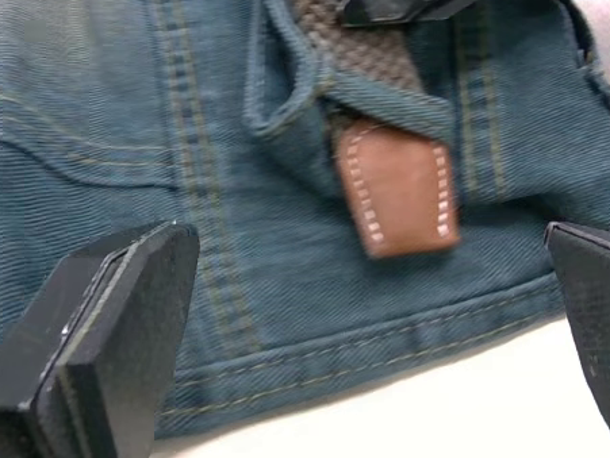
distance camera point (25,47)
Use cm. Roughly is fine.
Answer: approx. 15 cm
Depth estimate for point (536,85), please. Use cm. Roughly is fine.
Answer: approx. 15 cm
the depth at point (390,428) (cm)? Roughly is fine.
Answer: approx. 12 cm
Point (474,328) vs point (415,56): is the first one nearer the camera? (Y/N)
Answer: Y
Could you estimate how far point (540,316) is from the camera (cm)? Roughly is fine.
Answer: approx. 13 cm
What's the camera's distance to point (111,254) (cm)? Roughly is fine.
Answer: approx. 8 cm
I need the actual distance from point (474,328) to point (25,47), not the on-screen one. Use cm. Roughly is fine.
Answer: approx. 14 cm
